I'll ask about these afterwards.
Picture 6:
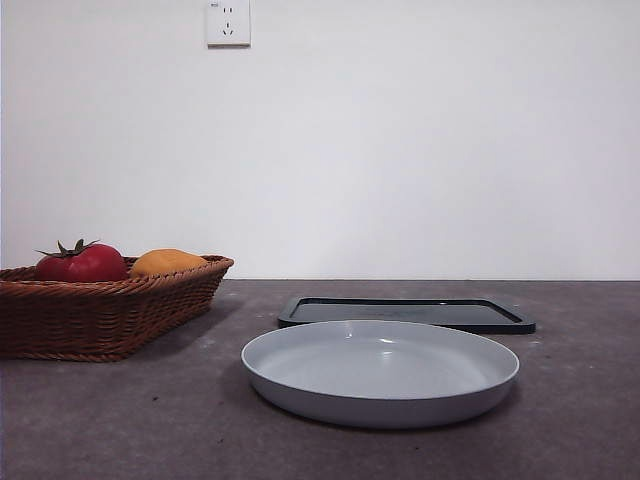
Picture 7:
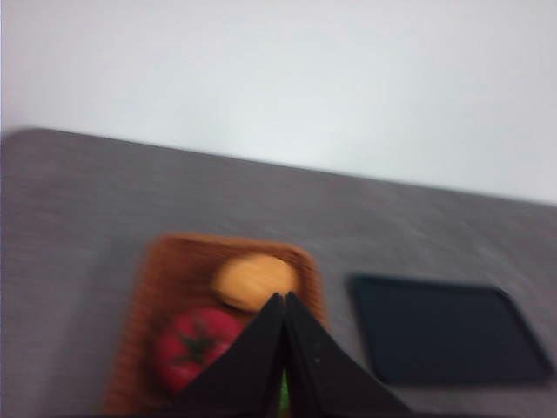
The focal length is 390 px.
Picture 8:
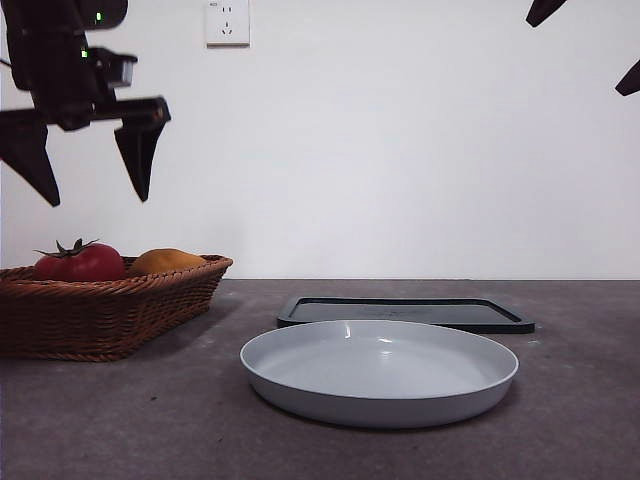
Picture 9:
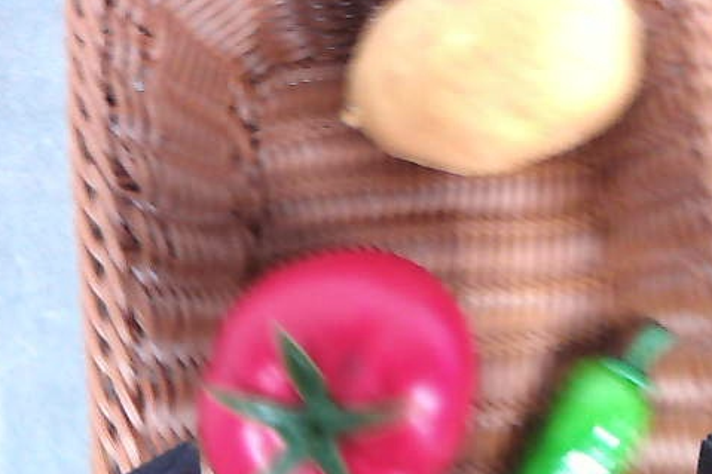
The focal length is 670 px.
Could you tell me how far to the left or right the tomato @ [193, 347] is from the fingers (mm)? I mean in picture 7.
Something like 82 mm left.
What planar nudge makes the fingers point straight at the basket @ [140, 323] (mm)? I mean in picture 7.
Approximately 137 mm left and 161 mm down.
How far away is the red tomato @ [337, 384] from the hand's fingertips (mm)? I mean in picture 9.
Roughly 62 mm.
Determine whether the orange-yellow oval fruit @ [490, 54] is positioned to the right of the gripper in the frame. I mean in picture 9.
Yep
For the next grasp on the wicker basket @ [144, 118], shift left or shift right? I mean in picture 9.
Hmm, left.
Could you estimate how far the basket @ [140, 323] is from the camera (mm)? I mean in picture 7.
Estimated at 375 mm.
